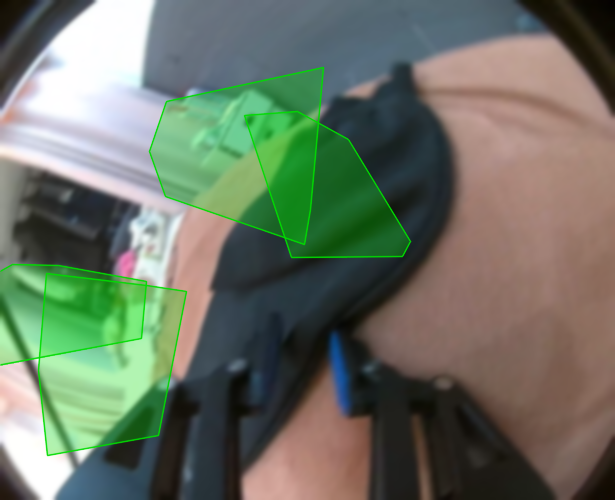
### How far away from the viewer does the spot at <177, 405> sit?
roughly 5.6cm

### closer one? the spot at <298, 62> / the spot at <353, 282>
the spot at <353, 282>

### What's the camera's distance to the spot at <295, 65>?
roughly 96.1cm

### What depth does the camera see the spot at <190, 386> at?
roughly 6.6cm

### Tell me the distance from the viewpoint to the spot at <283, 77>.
roughly 106.3cm

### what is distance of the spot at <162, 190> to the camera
roughly 115.6cm

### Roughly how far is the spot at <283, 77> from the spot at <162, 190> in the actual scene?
roughly 91.9cm

